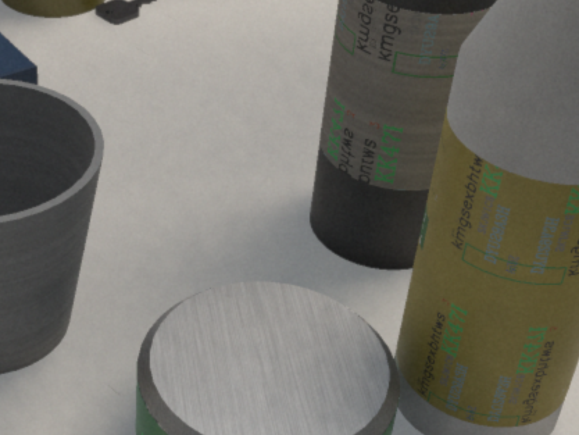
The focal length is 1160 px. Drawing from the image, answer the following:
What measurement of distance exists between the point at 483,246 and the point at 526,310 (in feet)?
0.084

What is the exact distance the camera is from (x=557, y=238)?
34.0cm

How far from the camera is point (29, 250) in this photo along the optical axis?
0.364m

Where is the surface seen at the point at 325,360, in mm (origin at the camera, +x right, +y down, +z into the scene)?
(12, 46, 377)

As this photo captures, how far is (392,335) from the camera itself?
44.1 centimetres

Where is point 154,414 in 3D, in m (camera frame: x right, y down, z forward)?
(-0.041, 0.061, 0.356)

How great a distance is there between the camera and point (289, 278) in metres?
0.460

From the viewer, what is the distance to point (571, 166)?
32.5 cm

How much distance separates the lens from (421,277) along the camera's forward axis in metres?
0.379

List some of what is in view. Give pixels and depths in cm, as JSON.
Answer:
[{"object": "bottle", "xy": [538, 171], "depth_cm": 32.7}, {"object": "can", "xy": [265, 405], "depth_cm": 35.9}]

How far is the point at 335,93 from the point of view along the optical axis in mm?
441

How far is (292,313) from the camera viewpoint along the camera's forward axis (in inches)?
15.46
